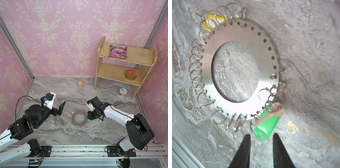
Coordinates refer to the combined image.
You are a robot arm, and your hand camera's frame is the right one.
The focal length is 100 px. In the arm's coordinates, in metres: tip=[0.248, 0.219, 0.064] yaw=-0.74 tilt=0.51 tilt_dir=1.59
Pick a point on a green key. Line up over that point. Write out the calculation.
Green key: at (265, 126)
Where the gripper would land: (270, 120)
Error right in the image ≈ -0.005 m
Error up in the image ≈ -0.005 m
Image right, in the arm's axes = (cos(yaw), sin(yaw)) = (cos(-0.74), sin(-0.74)) = (0.738, -0.674)
Image up, in the arm's axes = (-sin(yaw), cos(yaw)) = (0.674, 0.738)
Move = error right * image right + error up * image up = -0.005 * (0.738, -0.674) + (-0.005) * (0.674, 0.738) = (-0.007, 0.000) m
Goal = tip + move = (0.248, 0.219) + (-0.007, 0.000) = (0.241, 0.219) m
Length of the move = sqrt((-0.007)^2 + 0.000^2) = 0.007 m
Lined up to begin with (within 0.02 m)? 0.007 < 0.02, so yes
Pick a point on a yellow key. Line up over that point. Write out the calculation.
Yellow key: at (213, 22)
Where the gripper would land: (270, 120)
Error right in the image ≈ -0.099 m
Error up in the image ≈ 0.130 m
Image right, in the arm's axes = (cos(yaw), sin(yaw)) = (cos(-0.74), sin(-0.74)) = (0.738, -0.674)
Image up, in the arm's axes = (-sin(yaw), cos(yaw)) = (0.674, 0.738)
Move = error right * image right + error up * image up = -0.099 * (0.738, -0.674) + 0.130 * (0.674, 0.738) = (0.015, 0.163) m
Goal = tip + move = (0.248, 0.219) + (0.015, 0.163) = (0.263, 0.382) m
Length of the move = sqrt(0.015^2 + 0.163^2) = 0.164 m
Lined up to begin with (within 0.02 m)? 0.164 >= 0.02, so no
